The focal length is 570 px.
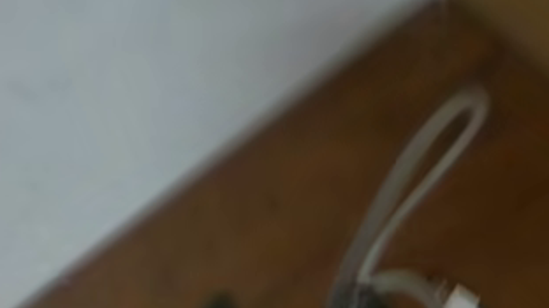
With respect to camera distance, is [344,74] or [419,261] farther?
[344,74]

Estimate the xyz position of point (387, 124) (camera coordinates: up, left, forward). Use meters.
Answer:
(0.020, -0.075, 0.376)

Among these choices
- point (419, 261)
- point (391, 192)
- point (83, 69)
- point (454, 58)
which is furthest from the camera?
point (454, 58)

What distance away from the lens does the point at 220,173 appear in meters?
0.41

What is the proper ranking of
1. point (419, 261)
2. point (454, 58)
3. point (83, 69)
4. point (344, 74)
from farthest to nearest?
point (344, 74) → point (454, 58) → point (419, 261) → point (83, 69)

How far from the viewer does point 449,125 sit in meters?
0.36

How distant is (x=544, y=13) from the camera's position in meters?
0.32

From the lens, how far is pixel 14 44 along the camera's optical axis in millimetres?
275

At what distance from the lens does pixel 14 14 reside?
26.5 cm

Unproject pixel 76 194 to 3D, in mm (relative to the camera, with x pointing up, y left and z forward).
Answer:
(-26, 126, 366)

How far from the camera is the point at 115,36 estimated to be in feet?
0.99

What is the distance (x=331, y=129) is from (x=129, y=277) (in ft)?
0.56

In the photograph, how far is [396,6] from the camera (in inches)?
16.00

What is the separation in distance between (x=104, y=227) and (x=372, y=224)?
0.616 ft

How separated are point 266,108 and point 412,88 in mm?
102

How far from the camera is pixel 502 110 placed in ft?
1.15

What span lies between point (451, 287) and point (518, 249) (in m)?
0.04

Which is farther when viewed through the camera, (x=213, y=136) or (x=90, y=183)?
(x=213, y=136)

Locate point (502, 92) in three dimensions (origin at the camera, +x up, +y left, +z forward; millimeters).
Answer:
(39, -144, 357)

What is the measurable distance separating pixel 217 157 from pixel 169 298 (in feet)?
0.34

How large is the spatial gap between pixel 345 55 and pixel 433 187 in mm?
121

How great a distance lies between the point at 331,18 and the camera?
38.0 cm

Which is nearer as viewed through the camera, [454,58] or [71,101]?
[71,101]
